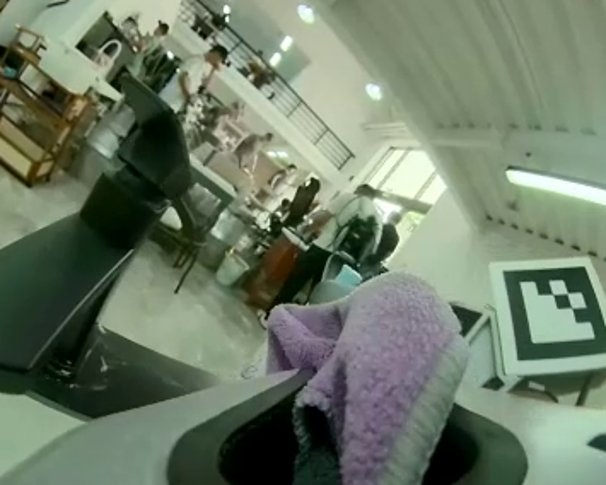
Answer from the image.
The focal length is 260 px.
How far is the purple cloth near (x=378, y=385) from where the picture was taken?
It's 6.6 centimetres away.
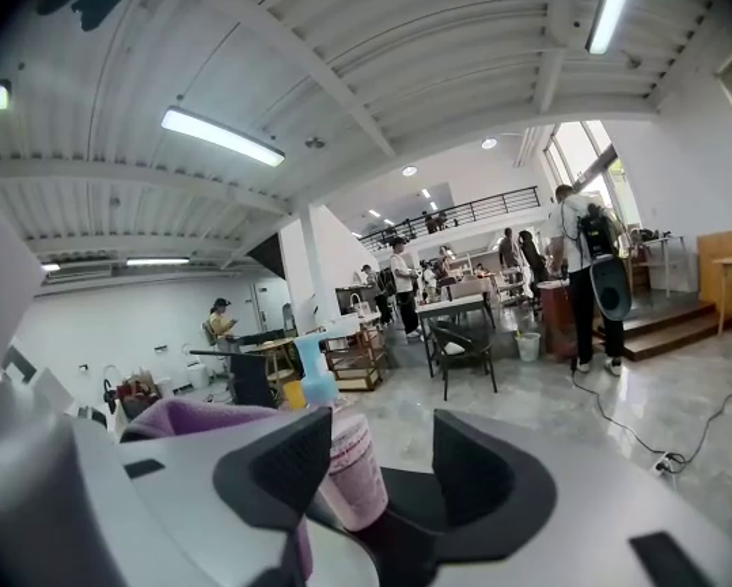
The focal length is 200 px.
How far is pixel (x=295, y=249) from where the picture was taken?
It's 394.6 centimetres away.
